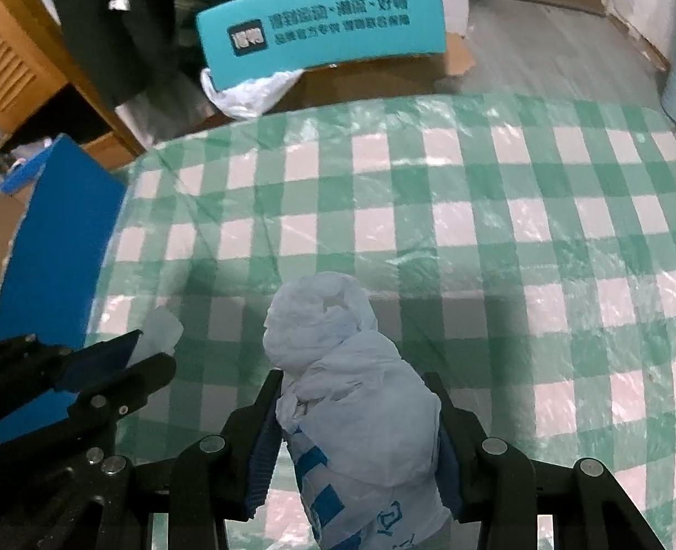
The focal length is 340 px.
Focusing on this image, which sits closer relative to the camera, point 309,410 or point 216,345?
point 309,410

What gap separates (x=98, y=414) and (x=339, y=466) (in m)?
0.10

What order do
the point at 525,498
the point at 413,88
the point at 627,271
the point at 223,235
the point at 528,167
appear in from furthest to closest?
the point at 413,88
the point at 223,235
the point at 528,167
the point at 627,271
the point at 525,498

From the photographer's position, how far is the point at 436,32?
1.221 ft

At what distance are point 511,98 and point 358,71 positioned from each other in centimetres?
27.5

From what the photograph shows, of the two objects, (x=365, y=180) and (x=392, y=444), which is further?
(x=365, y=180)

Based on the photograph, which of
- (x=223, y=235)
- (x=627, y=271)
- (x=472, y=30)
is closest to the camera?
(x=627, y=271)

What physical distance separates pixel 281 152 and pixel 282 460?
0.25 metres

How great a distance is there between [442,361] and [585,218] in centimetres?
16.1

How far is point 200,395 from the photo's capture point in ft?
0.76

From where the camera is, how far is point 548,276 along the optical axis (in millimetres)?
209

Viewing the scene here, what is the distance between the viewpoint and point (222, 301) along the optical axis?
257 mm

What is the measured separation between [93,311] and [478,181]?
1.216 feet

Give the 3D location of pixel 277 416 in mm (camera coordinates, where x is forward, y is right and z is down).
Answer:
(93, -18, 41)

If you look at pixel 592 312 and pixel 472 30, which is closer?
pixel 592 312

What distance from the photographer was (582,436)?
0.16m

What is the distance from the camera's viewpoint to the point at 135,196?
12.05 inches

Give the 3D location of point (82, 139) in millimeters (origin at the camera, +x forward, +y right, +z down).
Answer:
(833, -856, -466)

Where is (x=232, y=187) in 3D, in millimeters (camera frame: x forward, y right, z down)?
(294, -96, -80)

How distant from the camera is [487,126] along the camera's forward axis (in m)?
0.25

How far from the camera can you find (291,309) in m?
0.10

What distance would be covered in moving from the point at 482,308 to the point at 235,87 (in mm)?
461

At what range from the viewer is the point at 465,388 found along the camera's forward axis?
19.8 centimetres
